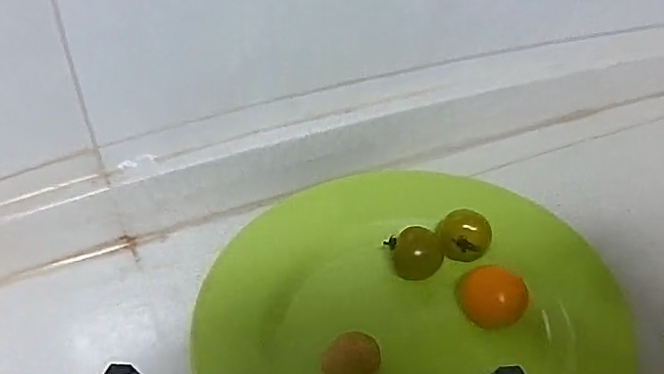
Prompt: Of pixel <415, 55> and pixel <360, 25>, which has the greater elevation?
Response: pixel <360, 25>

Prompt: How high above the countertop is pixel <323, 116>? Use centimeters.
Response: 4.4cm

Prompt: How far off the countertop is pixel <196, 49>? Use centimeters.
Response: 10.6cm

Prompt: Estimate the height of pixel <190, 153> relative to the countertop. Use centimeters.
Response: 4.3cm

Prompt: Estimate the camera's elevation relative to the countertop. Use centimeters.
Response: 24.4cm

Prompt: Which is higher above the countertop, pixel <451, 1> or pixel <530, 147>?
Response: pixel <451, 1>

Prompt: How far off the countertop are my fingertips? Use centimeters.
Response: 13.1cm

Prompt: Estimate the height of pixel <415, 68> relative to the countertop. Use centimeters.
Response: 6.3cm

